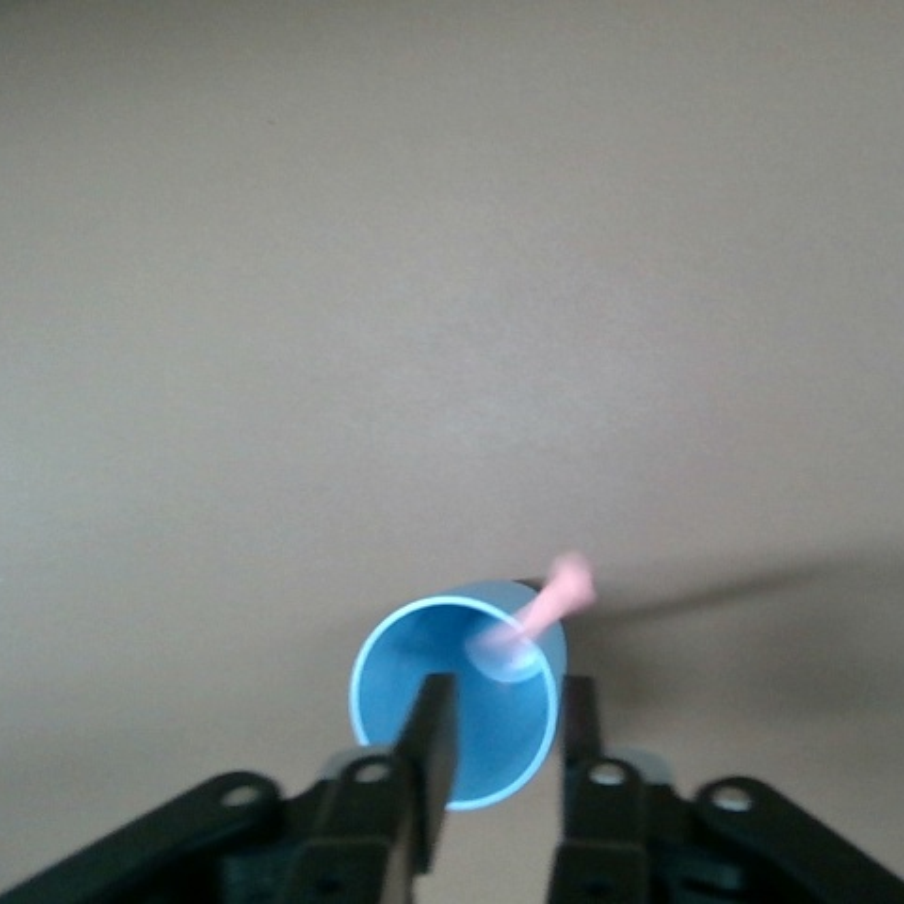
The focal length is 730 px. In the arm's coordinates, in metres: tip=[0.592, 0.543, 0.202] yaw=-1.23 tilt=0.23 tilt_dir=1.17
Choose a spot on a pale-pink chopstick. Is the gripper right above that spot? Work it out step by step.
Pale-pink chopstick: at (550, 607)
Going straight down, the gripper lands at: (604, 588)
Gap right in the picture ~ -0.025 m
Gap up in the picture ~ -0.008 m
Picture right, in the arm's axes = (cos(yaw), sin(yaw)) = (cos(-1.23), sin(-1.23)) = (0.334, -0.942)
Picture up, in the arm's axes = (-sin(yaw), cos(yaw)) = (0.942, 0.334)
Move = gap right * picture right + gap up * picture up = -0.025 * (0.334, -0.942) + (-0.008) * (0.942, 0.334) = (-0.016, 0.021) m
New position = tip + move = (0.592, 0.543) + (-0.016, 0.021) = (0.576, 0.564) m
Length of the move = sqrt((-0.016)**2 + 0.021**2) = 0.026 m
Lined up (within 0.02 m)? 0.026 >= 0.02, so no
